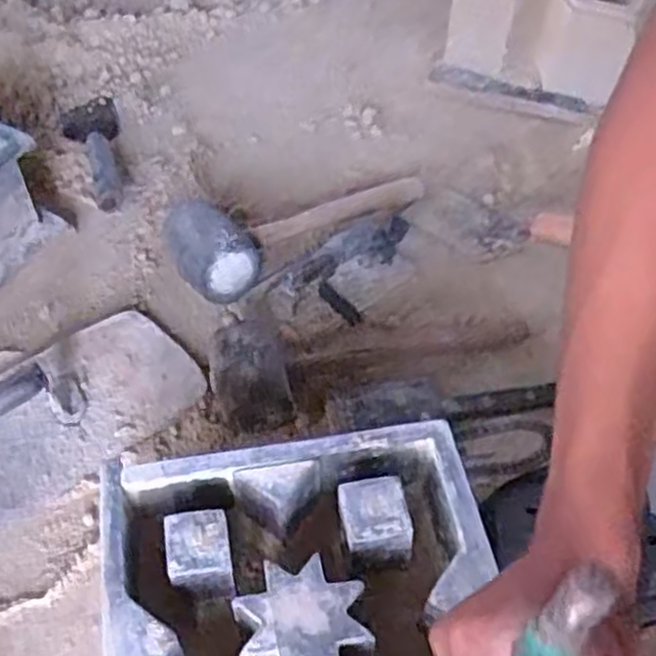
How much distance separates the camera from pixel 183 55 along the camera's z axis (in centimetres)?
101.2

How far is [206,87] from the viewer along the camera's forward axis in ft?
3.199

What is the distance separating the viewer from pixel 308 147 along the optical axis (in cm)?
91.7

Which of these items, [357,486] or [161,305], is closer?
[357,486]

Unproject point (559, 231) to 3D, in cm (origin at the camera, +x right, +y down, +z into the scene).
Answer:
(21.4, -8.9, 76.9)

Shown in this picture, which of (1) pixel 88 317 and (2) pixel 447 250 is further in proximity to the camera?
(2) pixel 447 250

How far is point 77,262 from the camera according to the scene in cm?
75.6

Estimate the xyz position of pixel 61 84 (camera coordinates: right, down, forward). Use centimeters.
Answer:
(-33.6, -30.5, 93.2)

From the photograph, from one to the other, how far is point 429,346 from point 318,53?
0.498 m

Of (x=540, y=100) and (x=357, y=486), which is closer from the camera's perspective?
(x=357, y=486)

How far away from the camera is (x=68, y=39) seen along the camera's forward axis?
0.943 m

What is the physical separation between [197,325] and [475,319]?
0.267 metres

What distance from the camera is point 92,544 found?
568mm

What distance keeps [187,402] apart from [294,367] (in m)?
0.099

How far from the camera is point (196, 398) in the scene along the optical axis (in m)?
0.654

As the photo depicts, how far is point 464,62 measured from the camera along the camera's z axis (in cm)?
96.3

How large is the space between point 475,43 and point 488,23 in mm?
24

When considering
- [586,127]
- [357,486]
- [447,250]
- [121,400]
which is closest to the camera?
[357,486]

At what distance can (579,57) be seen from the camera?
91.9cm

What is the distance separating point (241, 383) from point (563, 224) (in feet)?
1.173

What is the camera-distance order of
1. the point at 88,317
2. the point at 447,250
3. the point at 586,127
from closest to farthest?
the point at 88,317
the point at 447,250
the point at 586,127

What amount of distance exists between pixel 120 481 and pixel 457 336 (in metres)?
0.382

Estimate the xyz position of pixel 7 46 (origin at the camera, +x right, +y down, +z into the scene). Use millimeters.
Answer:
(-402, -352, 922)
